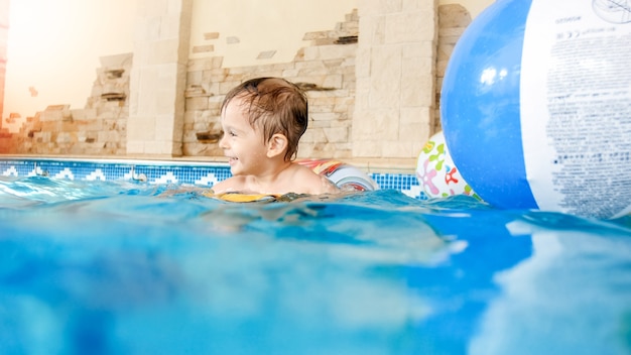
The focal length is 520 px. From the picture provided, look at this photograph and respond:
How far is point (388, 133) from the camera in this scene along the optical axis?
17.7 feet

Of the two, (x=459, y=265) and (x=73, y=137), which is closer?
(x=459, y=265)

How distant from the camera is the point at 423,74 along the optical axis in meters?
5.30

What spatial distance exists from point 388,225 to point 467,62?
727 mm

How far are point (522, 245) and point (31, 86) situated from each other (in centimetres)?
881

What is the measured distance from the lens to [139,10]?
7062mm

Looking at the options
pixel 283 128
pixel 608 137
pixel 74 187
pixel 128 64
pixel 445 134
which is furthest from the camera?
pixel 128 64

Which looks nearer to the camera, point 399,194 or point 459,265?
point 459,265

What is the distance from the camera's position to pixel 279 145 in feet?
7.80

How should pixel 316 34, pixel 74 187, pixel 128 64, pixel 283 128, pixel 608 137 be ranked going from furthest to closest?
1. pixel 128 64
2. pixel 316 34
3. pixel 74 187
4. pixel 283 128
5. pixel 608 137

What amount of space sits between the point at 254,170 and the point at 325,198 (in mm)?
438

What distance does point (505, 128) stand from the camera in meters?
1.33

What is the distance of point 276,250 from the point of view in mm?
806

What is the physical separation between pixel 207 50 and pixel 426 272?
21.5ft

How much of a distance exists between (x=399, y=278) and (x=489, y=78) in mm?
825

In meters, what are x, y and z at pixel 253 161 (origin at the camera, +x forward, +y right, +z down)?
(2.38, -0.28, -0.07)

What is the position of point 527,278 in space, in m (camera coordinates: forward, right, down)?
(0.72, 0.30, 0.14)

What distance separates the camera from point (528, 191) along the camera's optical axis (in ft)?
4.40

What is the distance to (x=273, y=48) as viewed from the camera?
6.42 m

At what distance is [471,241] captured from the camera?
86 centimetres

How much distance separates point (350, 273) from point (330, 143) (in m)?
5.35

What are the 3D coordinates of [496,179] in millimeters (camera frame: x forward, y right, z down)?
(1411, 492, 4)

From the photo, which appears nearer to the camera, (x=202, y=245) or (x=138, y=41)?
(x=202, y=245)
